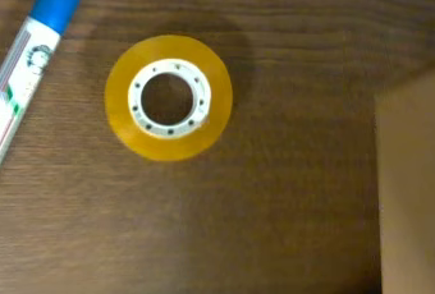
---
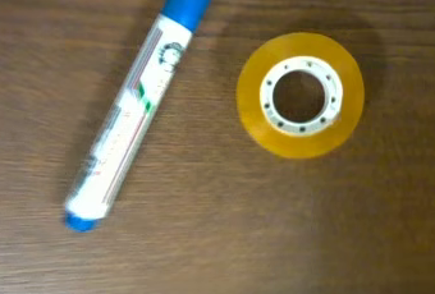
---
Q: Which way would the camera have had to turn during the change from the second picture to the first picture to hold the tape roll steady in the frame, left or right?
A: left
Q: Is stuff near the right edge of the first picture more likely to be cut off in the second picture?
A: yes
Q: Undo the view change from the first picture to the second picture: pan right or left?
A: right
